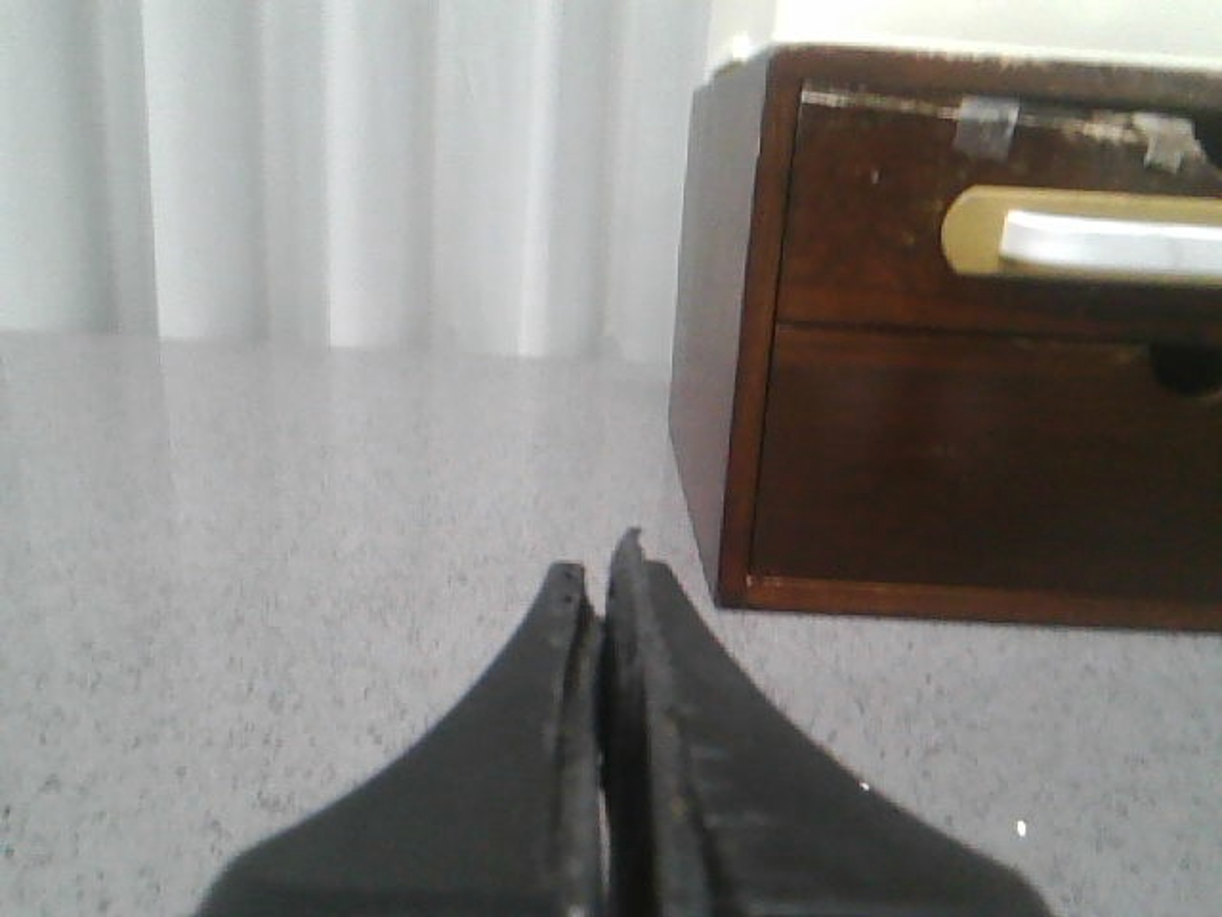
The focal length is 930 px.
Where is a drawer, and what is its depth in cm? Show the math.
Location: (948, 459)
Edge pixels: (985, 590), (1005, 338)
Apparent size = √((1005 - 985)² + (590 - 338)²) = 253 px
Physical size ≈ 10.1 cm
Depth = focal length · physical size / apparent size = 930 · 10.1 / 253 = 37.1 cm
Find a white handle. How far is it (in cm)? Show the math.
Location: (1041, 239)
Edge pixels: (1109, 271), (1113, 220)
Apparent size = √((1113 - 1109)² + (271 - 220)²) = 51 px
Physical size ≈ 1.6 cm
Depth = focal length · physical size / apparent size = 930 · 1.6 / 51 = 29.2 cm
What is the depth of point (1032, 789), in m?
0.28
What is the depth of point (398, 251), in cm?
76.4
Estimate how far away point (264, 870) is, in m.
0.06
